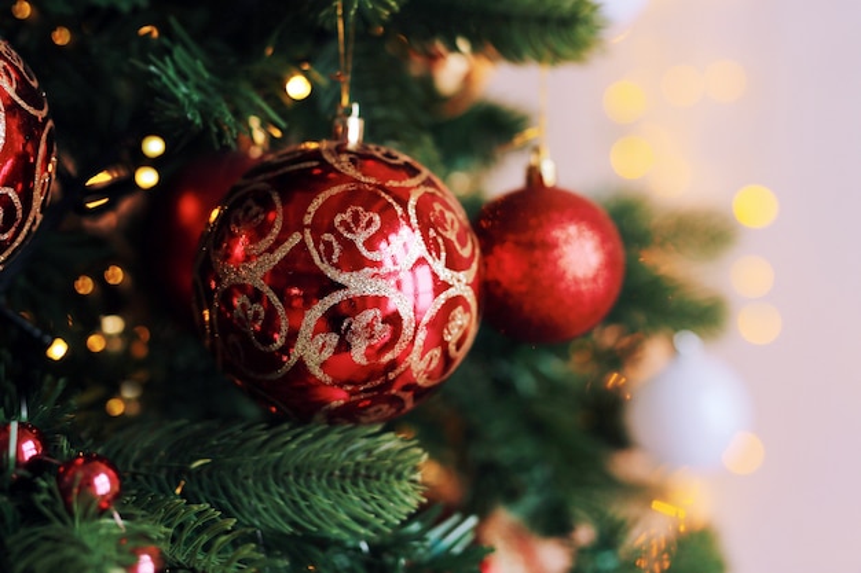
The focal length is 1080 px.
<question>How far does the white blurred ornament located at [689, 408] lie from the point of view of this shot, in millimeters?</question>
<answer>536 millimeters</answer>
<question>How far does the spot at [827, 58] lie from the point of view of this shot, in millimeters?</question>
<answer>686 millimeters</answer>
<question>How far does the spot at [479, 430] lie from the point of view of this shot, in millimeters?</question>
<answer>536 millimeters</answer>
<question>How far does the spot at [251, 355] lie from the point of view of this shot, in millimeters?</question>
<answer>359 millimeters</answer>
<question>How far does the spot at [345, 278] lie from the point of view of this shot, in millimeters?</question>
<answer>347 millimeters</answer>
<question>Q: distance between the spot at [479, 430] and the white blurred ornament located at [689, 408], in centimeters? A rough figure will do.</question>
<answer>11 centimeters</answer>
